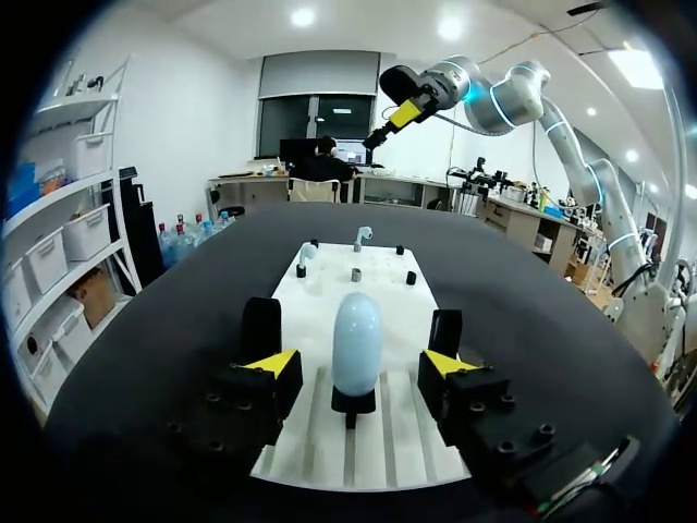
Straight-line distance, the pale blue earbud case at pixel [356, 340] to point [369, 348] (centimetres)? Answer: 0.7
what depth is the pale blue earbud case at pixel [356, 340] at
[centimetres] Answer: 9.5
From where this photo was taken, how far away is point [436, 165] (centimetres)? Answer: 256.3
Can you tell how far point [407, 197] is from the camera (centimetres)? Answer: 261.5
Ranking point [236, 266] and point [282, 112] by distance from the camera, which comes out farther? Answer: point [282, 112]
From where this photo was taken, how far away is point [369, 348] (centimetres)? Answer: 9.6
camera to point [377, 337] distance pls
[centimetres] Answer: 10.0
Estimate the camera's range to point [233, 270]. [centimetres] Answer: 25.7
